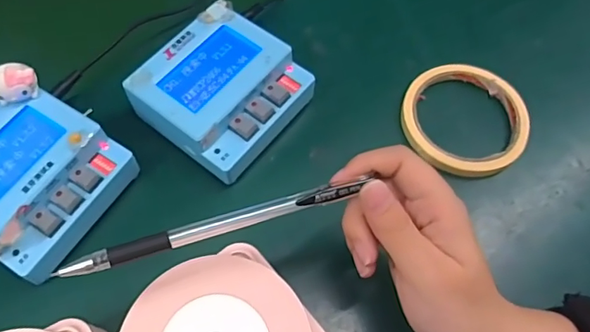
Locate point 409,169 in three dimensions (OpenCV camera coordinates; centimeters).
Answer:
(5.8, 0.2, 25.3)

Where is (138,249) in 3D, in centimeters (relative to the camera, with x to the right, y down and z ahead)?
(-7.3, 3.9, 23.0)

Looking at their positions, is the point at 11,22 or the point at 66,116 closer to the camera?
the point at 66,116

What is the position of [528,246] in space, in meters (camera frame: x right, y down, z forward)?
(0.158, 0.054, 0.340)

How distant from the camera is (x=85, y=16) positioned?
0.470 metres

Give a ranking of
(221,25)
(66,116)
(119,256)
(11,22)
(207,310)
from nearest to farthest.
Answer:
1. (119,256)
2. (207,310)
3. (66,116)
4. (221,25)
5. (11,22)

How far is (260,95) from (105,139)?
11.2cm

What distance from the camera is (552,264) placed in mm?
332

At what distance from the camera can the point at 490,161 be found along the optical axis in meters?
0.358

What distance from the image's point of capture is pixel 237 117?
1.121ft

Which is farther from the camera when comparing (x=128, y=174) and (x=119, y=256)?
(x=128, y=174)

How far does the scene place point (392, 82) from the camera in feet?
1.330

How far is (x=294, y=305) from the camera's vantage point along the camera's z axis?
26.9 cm

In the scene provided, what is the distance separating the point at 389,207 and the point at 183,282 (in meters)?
0.122

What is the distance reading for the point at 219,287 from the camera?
0.275 m

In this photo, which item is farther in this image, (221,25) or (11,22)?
(11,22)

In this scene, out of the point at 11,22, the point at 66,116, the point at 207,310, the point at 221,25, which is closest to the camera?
the point at 207,310

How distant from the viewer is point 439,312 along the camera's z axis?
242 mm

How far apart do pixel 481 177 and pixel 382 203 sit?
15.0 centimetres

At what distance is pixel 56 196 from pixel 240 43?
6.47 inches

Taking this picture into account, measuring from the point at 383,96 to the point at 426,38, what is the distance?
6.8 centimetres

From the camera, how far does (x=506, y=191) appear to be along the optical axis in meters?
0.361
